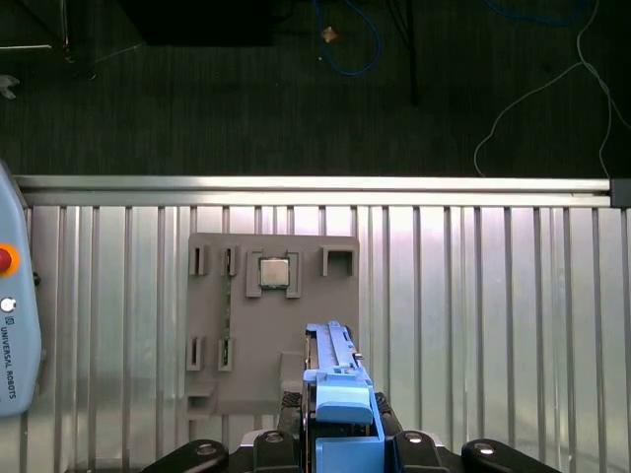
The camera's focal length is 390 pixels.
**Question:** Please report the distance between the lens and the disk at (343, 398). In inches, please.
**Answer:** around 4.8 inches

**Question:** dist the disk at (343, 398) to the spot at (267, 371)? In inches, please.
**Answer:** around 14.5 inches

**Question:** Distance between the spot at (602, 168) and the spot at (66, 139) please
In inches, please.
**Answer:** around 72.7 inches

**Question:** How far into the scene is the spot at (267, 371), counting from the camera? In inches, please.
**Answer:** around 18.3 inches

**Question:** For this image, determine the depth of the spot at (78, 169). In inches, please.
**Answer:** around 50.1 inches

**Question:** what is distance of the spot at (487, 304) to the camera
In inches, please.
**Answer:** around 19.3 inches

